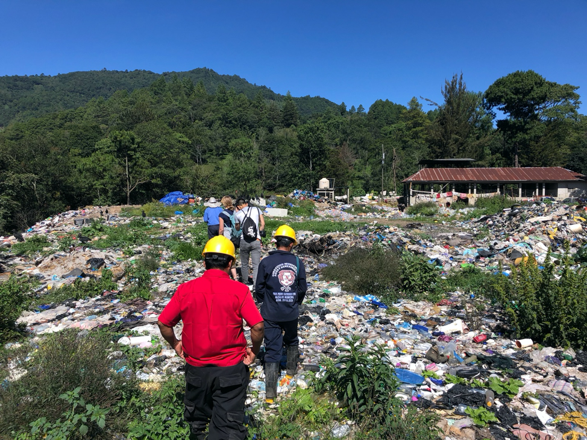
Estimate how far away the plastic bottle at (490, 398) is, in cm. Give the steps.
Endpoints: (489, 389), (489, 407)
Real span ≈ 15.6 cm
Apparent span = 407 - 389 = 18 px
Focal length ≈ 350 px
Distance = focal length × real span / apparent span = 350 × 15.6 / 18 = 303.3 cm
